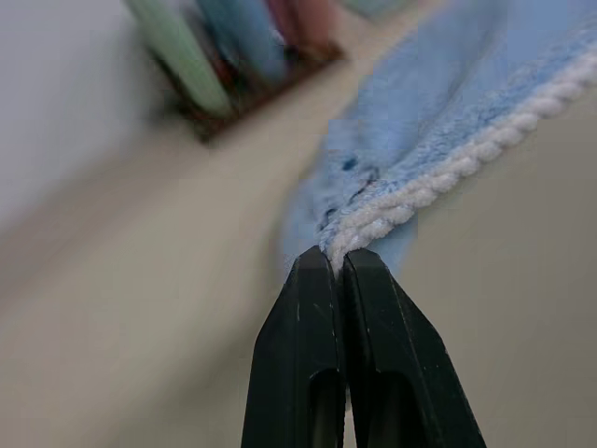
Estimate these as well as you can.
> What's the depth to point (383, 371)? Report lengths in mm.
Approximately 59 millimeters
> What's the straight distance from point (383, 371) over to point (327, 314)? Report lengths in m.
Approximately 0.014 meters
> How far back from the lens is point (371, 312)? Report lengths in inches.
Approximately 2.7 inches
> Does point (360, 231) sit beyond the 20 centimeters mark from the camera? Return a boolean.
False
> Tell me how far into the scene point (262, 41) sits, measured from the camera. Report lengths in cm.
Approximately 38.7 centimeters
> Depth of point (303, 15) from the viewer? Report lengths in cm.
Approximately 40.0 centimeters
